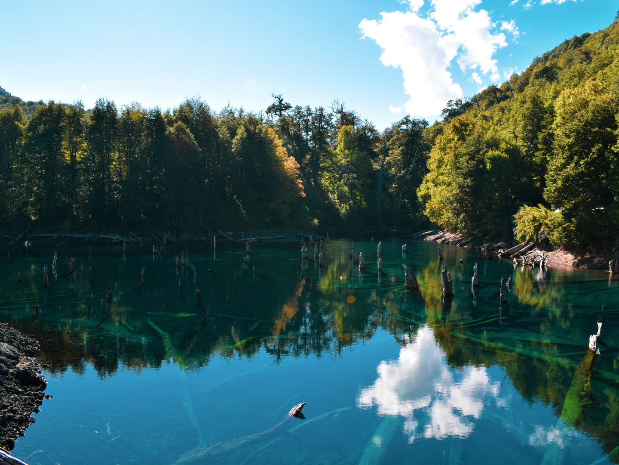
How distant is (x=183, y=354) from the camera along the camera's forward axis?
16.2 metres

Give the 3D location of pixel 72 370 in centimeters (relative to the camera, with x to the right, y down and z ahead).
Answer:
(-802, 465, 1443)

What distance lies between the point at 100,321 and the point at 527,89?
6912 cm

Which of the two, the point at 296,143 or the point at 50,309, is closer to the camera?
the point at 50,309

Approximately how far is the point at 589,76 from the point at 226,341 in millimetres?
53292

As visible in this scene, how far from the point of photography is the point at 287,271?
3488 cm

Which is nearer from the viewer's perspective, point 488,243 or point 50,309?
point 50,309

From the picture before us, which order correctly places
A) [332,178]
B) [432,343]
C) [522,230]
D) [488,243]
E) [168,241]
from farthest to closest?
[332,178], [168,241], [488,243], [522,230], [432,343]

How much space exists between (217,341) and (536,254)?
3066 centimetres

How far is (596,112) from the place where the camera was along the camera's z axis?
30960 millimetres

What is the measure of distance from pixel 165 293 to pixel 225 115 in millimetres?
51584

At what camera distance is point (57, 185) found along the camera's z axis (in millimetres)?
55393

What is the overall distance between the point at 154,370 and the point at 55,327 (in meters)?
7.28

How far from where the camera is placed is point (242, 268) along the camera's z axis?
35.7 metres

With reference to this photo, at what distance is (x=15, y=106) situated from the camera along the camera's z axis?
2439 inches

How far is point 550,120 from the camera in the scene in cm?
4651

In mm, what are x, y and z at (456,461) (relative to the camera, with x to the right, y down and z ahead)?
(3310, 5132, 9444)

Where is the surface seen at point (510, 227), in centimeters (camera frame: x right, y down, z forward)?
(2145, -58, 4485)

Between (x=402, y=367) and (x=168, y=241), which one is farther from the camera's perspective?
(x=168, y=241)

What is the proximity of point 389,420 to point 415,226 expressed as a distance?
6365 cm

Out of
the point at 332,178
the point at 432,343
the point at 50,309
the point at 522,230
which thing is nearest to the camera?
the point at 432,343

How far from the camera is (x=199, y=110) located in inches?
2541

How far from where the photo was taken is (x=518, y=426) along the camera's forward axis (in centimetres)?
1088
